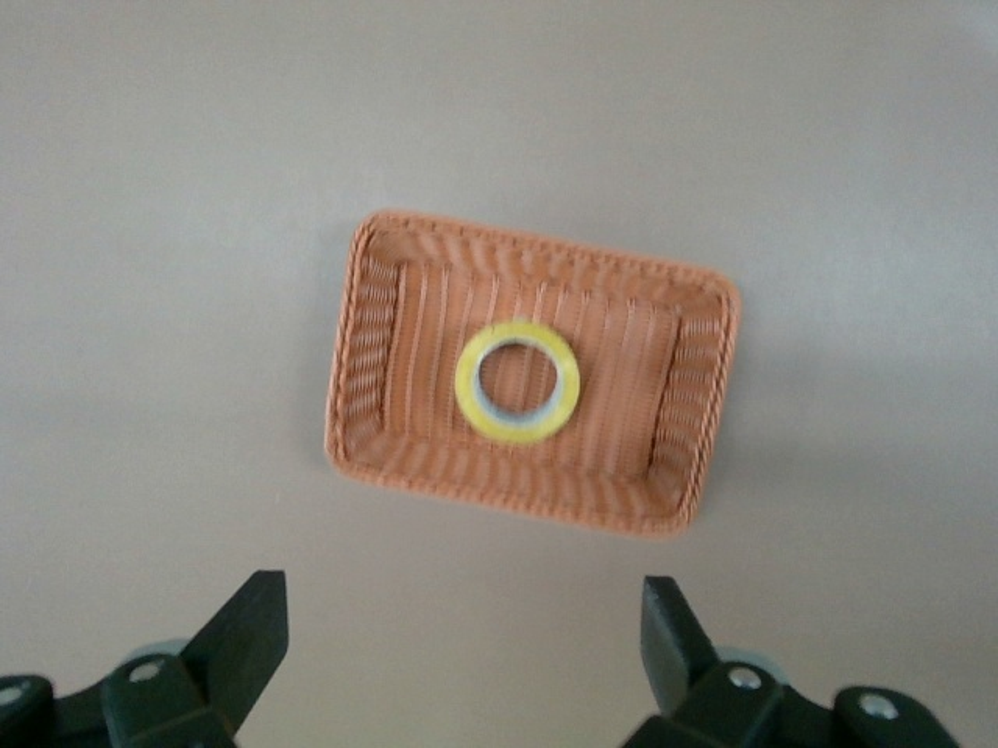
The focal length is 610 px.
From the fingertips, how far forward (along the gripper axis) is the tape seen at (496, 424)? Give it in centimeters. 41.2
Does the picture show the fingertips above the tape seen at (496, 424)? no
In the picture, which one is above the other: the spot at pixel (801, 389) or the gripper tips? the spot at pixel (801, 389)
